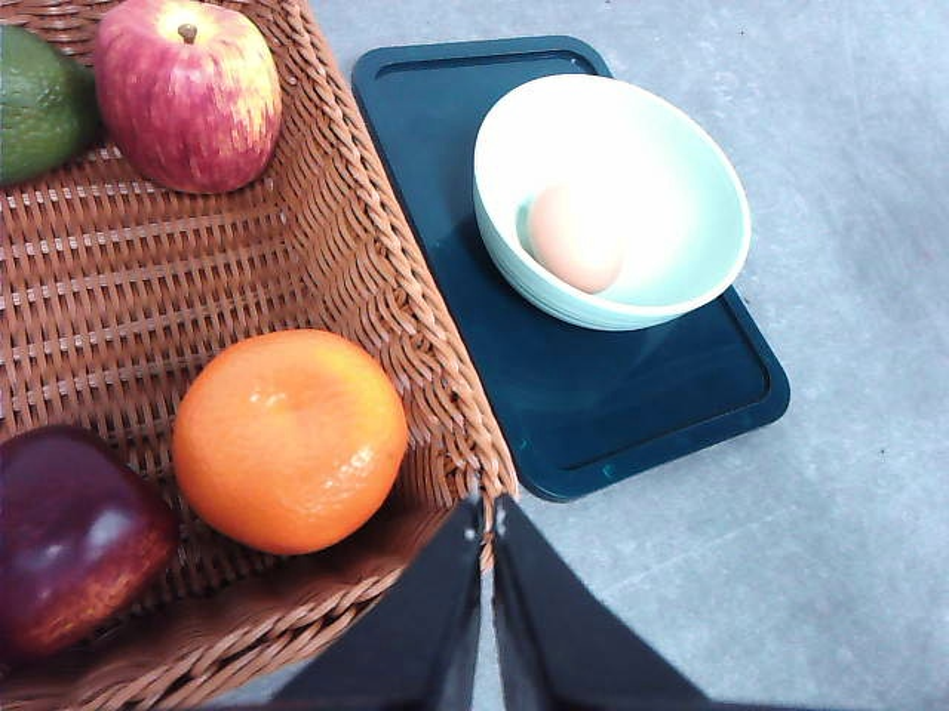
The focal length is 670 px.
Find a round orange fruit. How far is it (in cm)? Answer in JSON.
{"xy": [289, 440], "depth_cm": 21.3}
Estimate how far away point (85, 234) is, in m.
0.283
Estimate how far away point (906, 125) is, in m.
0.513
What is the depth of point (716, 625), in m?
0.298
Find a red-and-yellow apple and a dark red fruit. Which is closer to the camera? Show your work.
Red-and-yellow apple: pixel (187, 92), depth ~ 25.3 cm
Dark red fruit: pixel (67, 541), depth ~ 18.7 cm
Compare the depths: 18.7 < 25.3
Answer: dark red fruit
